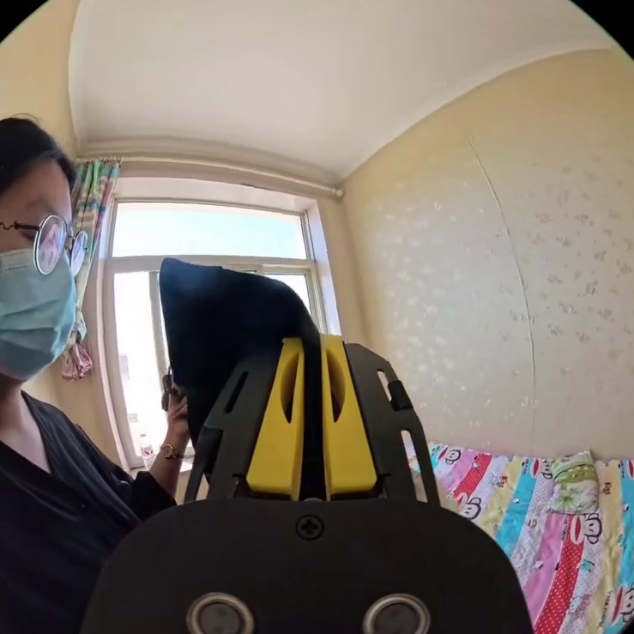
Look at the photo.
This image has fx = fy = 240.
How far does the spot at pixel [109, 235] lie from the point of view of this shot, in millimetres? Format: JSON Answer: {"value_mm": 1475}
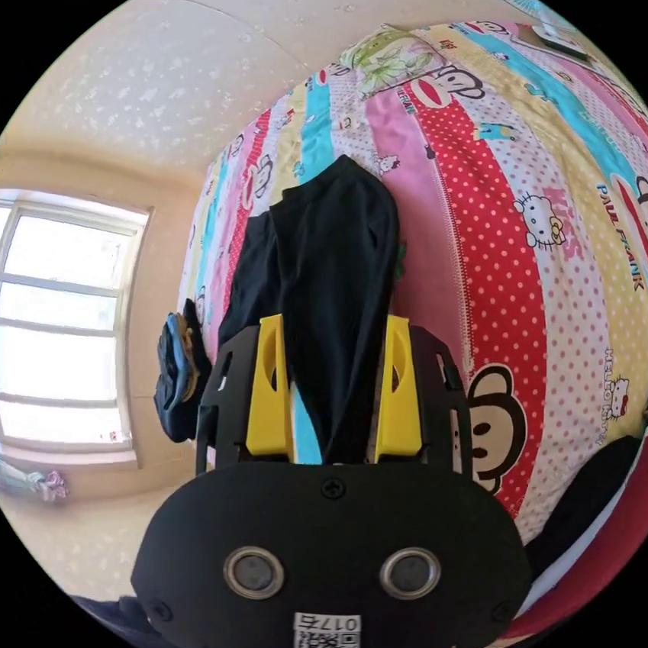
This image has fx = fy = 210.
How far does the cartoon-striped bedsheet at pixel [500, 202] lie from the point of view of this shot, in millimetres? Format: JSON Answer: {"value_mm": 228}
